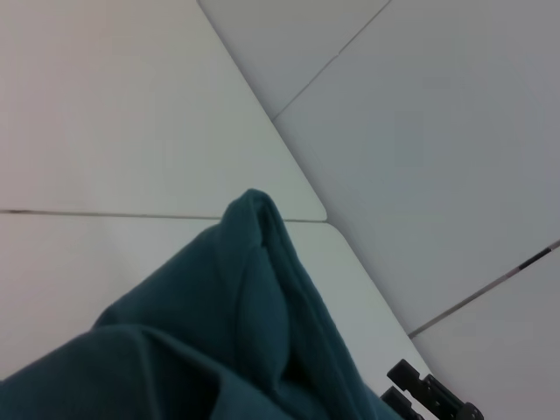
depth from camera for point (42,322)
(in centimetres)
Answer: 34.6 cm
Estimate the camera's range to point (59,192). (in centimetres)
Answer: 42.9 cm
What's farther from the viewpoint: point (223,196) or point (284,203)?
Answer: point (284,203)
What is the true 3D distance from point (96,219) to point (284,203)? (in centimetres)
Answer: 31.1 cm
Checking: how far is point (225,193) from my camera right now? (in centimetres)
Answer: 61.1 cm
Which is further off, point (537,204) or point (96,219)?
Answer: point (537,204)
